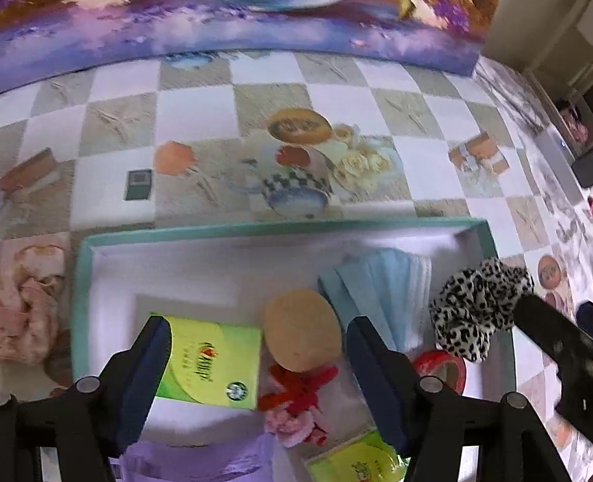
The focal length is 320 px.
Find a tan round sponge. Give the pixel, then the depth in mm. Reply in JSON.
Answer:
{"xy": [303, 330], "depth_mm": 177}

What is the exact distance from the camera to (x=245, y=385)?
0.157m

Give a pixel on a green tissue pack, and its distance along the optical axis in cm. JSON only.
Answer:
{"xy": [211, 366], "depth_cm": 15.6}

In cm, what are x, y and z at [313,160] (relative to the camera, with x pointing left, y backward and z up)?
(-1.4, -24.4, 6.3)

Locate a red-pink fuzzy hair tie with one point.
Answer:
(297, 403)

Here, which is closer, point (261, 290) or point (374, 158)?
point (261, 290)

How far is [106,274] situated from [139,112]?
0.139 m

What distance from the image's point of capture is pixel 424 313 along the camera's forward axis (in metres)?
0.207

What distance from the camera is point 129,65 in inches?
9.59

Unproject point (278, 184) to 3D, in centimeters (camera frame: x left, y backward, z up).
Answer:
(1.3, -23.1, 4.2)

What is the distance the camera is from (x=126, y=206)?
0.658 ft

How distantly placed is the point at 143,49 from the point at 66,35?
0.082 metres

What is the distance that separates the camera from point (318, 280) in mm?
200

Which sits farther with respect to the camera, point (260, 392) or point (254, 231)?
point (254, 231)

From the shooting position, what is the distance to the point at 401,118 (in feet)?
0.928

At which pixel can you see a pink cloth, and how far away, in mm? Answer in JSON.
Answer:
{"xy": [14, 314], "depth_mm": 135}

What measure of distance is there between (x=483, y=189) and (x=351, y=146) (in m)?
0.149

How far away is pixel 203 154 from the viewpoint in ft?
0.740

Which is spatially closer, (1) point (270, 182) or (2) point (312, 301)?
(2) point (312, 301)

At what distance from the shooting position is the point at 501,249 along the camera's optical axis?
263mm

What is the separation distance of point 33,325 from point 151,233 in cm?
9.8
